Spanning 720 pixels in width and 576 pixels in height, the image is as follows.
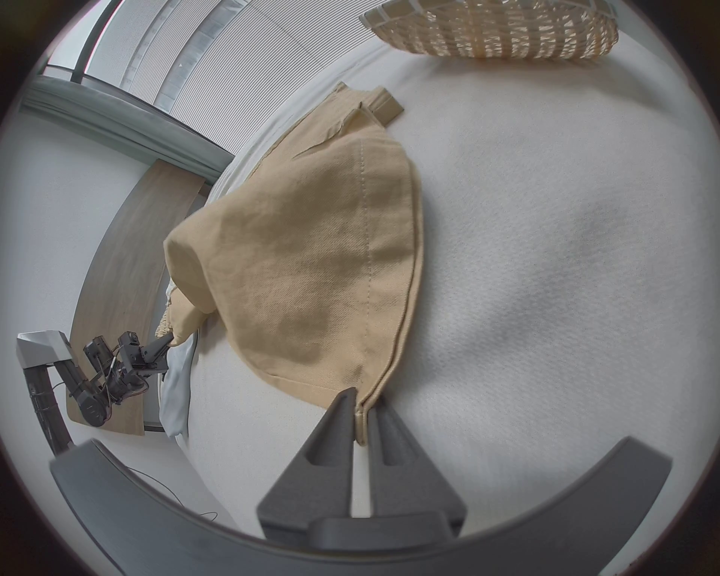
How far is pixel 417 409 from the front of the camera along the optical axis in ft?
0.219

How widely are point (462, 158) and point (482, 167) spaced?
12mm

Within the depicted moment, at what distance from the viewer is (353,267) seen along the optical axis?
82mm

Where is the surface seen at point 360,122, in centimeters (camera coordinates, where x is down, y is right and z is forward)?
(-13.1, 0.1, 12.3)

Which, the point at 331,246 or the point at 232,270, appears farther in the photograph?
the point at 232,270

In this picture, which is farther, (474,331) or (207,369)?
(207,369)

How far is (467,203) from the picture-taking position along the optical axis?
0.074 metres

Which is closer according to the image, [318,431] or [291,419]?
[318,431]

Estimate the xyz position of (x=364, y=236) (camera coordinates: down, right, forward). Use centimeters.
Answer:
(-2.1, 0.2, 7.7)

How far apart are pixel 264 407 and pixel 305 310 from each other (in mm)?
100

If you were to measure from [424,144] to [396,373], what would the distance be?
124 mm

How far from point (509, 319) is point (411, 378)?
0.139 feet

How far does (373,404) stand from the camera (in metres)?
0.072

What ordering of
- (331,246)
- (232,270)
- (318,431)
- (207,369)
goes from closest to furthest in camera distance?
(318,431) < (331,246) < (232,270) < (207,369)

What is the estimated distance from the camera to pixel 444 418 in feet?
0.197

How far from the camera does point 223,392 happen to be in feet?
0.589

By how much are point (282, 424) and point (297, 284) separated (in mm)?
98

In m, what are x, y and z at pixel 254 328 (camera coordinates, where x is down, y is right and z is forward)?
(0.024, -0.063, 0.107)

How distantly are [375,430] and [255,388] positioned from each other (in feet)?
0.413

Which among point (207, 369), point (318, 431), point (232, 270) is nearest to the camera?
point (318, 431)

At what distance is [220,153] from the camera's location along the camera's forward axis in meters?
0.910

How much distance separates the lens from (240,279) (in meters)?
0.101

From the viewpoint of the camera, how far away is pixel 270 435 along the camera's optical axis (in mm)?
115
